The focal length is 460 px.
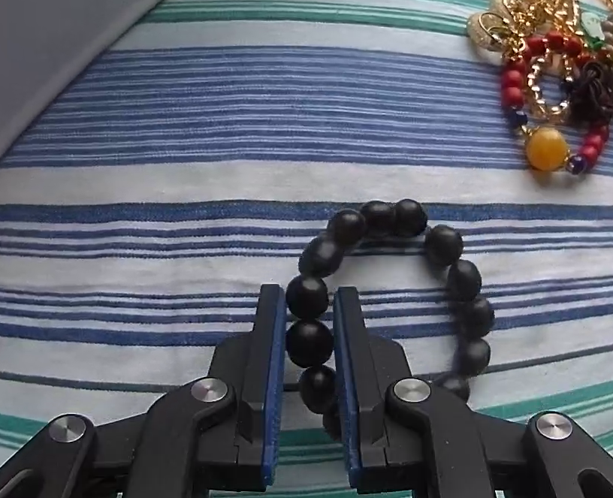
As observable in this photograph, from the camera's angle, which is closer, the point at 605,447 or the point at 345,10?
the point at 605,447

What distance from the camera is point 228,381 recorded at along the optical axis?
87 mm

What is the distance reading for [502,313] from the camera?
0.152 metres

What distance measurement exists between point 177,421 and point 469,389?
9.6cm

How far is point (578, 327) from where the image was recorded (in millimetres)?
154

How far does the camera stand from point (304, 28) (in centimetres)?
17.7

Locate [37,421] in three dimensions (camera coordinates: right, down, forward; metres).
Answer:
(-0.084, 0.058, 0.123)

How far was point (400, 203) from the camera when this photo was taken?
0.149 m

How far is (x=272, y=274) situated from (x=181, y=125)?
2.47 inches

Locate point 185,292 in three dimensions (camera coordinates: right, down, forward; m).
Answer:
(-0.037, 0.014, 0.142)

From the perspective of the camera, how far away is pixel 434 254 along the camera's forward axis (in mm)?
147

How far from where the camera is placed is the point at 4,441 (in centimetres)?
11.9

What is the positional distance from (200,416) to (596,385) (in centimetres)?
15.0

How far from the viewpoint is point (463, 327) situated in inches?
5.63

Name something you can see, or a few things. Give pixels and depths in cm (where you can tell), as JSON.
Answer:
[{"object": "striped sheet", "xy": [159, 152], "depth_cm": 15.3}, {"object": "black bead bracelet", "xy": [448, 257]}]

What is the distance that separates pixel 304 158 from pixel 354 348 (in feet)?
0.277

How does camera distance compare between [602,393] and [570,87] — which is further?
[570,87]

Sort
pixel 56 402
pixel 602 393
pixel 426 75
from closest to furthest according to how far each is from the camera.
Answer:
pixel 56 402 → pixel 602 393 → pixel 426 75
